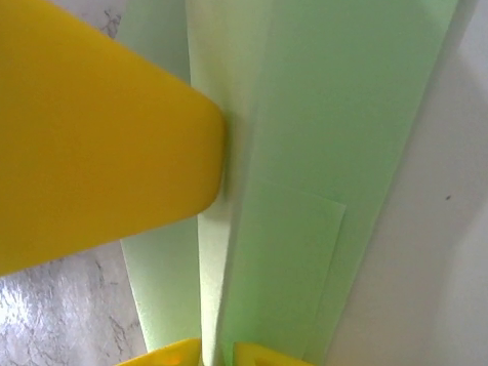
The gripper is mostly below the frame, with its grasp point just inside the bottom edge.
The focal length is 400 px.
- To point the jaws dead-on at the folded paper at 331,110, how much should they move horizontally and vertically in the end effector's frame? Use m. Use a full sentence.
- Depth aside, aligning with the folded paper at 331,110 needs a move of 0.023 m to the right and 0.055 m up.
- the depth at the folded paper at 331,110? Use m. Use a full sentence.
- The camera is separated from the folded paper at 331,110 by 0.083 m.
